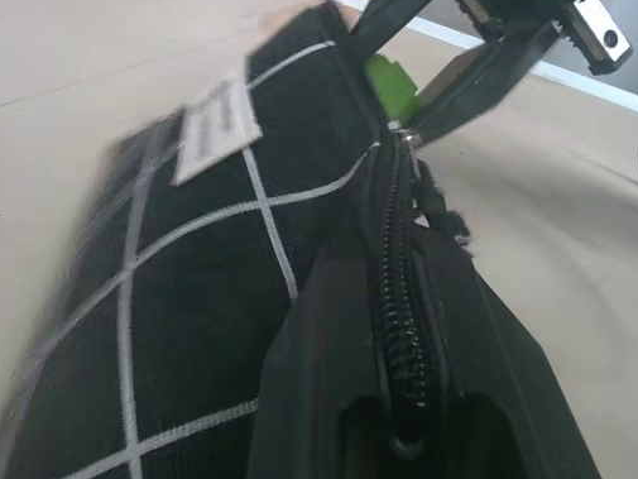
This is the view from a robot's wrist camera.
**Question:** Work out whether the spot at (x=262, y=177) or the spot at (x=432, y=466) is the more distant one.
**Answer:** spot at (x=262, y=177)

**Question:** distance camera the spot at (x=436, y=319)
Measure in millimetres.
**Answer:** 66

**Question:** How far apart, point to point, are the spot at (x=431, y=374) and the spot at (x=262, y=177) (millimetres)?
**Answer:** 75

**Question:** i need the depth for the spot at (x=449, y=335)
Measure in millimetres.
**Answer:** 64

**Question:** how far between the spot at (x=449, y=335) and the spot at (x=260, y=149)
Measure in millimetres.
**Answer:** 82

